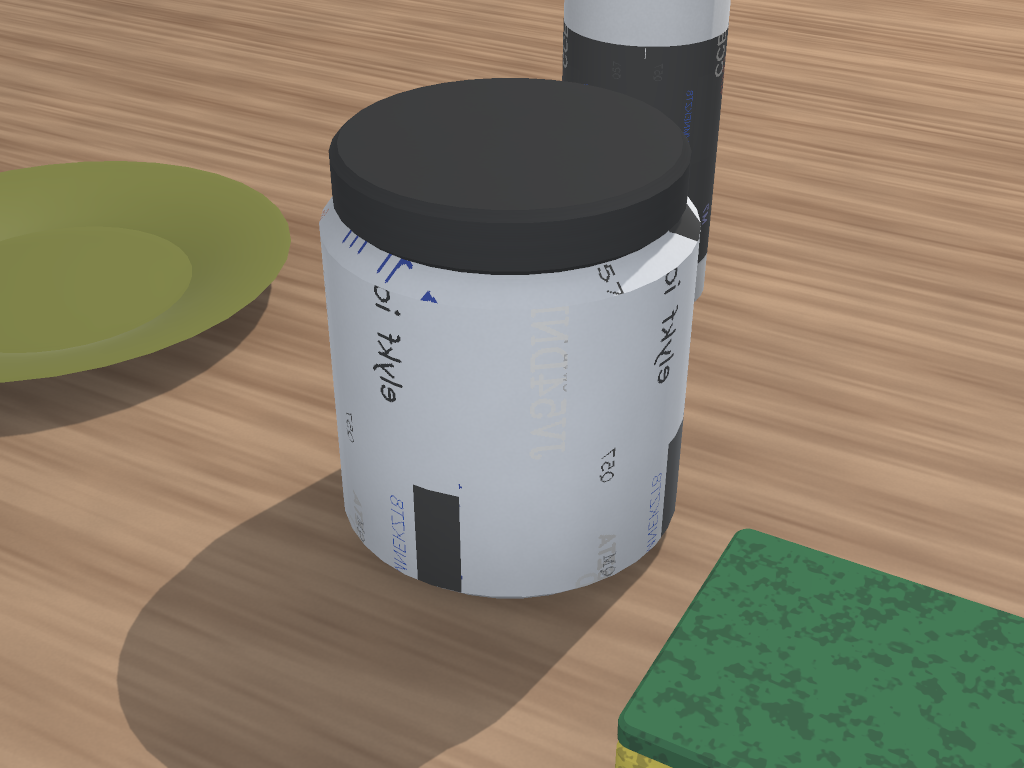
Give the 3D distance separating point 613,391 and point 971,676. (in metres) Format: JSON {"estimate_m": 0.094}
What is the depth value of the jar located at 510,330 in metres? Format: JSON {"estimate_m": 0.266}
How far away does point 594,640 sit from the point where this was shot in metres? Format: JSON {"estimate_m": 0.302}
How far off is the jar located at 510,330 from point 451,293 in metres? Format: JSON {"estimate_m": 0.015}
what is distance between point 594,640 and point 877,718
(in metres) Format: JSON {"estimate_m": 0.085}
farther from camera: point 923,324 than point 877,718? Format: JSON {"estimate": true}
